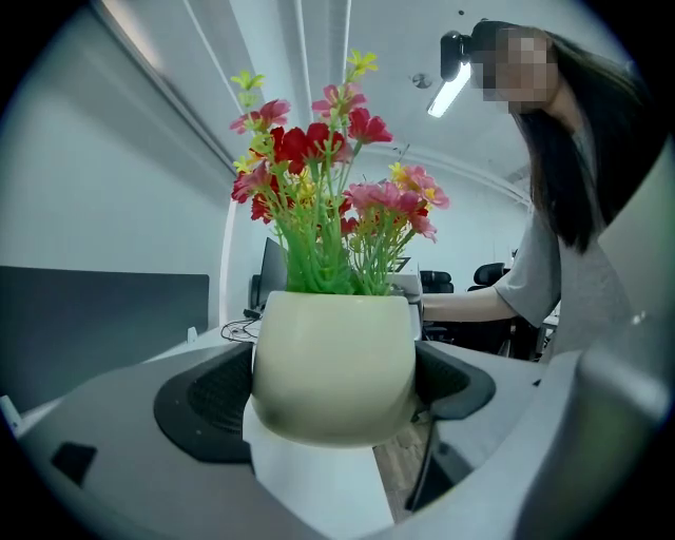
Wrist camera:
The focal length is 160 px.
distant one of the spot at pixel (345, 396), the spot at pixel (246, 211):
the spot at pixel (246, 211)
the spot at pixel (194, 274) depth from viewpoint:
0.47 m
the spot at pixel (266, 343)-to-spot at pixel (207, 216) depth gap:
0.71 m
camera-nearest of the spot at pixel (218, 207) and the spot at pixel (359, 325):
the spot at pixel (359, 325)
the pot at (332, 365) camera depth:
0.06 m
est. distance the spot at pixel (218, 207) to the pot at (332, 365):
1.21 m
